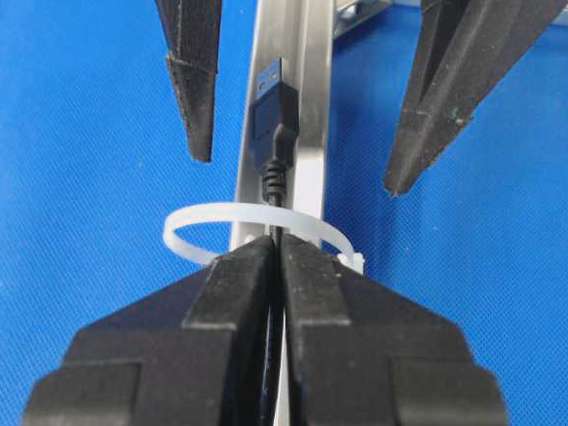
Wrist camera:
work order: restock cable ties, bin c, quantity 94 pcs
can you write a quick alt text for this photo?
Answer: close-up of dark gripper fingers around a black connector-like piece and a white curved strip, over a blue surface.
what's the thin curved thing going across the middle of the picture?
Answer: a white plastic-looking loop or strap
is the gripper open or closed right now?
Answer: open
Can you tell how far the point located at (309, 129) is from the camera?
Answer: approximately 8.5 inches
What depth would a depth sensor at the camera report for the surface at (138, 137)?
Answer: approximately 9.7 inches
From the viewpoint of this shot, is the point located at (270, 103) under 10 inches away?
Answer: yes
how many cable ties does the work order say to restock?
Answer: it says to restock 94 pcs.
